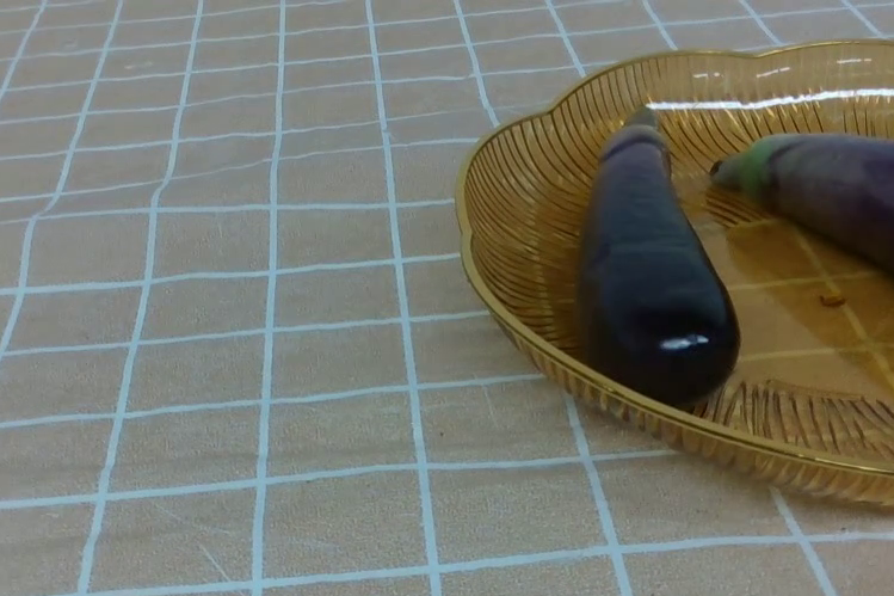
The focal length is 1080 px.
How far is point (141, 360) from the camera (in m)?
0.363
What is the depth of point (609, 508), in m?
0.294
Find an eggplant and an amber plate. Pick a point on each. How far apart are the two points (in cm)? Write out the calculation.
Eggplant: pixel (659, 330), depth ≈ 29.0 cm
Amber plate: pixel (876, 410), depth ≈ 31.5 cm
Gap in the image plane ≈ 7.3 cm
Depth gap = 31.5 − 29.0 = 2.5 cm
Distance = √(gap in the image plane² + depth gap²) = √(7.3² + 2.5²) = 7.7 cm
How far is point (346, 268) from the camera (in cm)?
39.5
